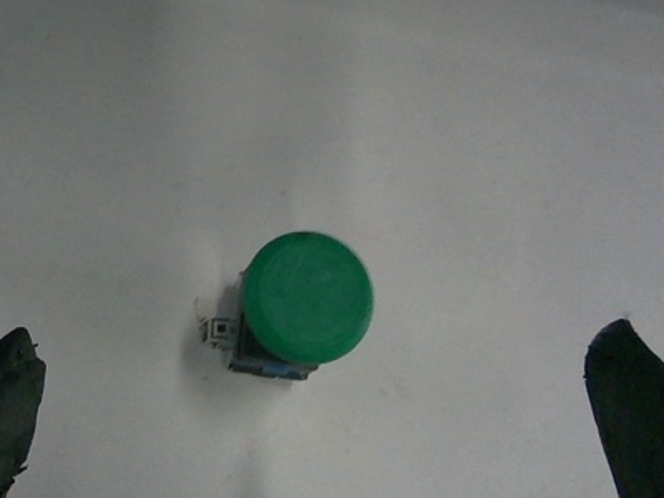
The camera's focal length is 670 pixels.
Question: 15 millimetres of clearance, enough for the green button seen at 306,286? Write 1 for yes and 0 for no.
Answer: 0

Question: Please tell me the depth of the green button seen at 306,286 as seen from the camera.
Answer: approximately 0.185 metres

